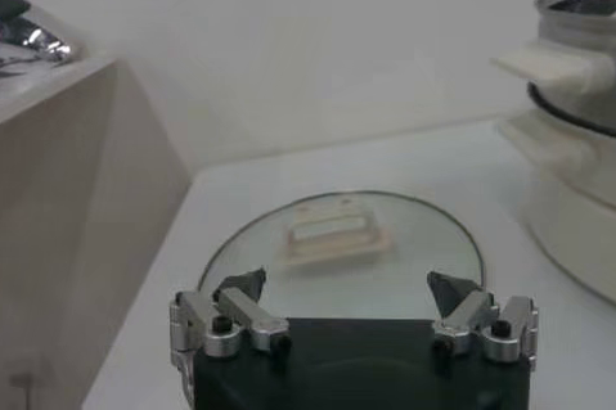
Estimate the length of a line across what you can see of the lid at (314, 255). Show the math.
Physical span ≈ 27.7 cm
Edge pixels: (215, 255), (479, 255)
Span in the image = 479 - 215 = 264 px
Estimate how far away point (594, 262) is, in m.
0.33
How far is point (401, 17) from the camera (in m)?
0.61
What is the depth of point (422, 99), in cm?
66.6
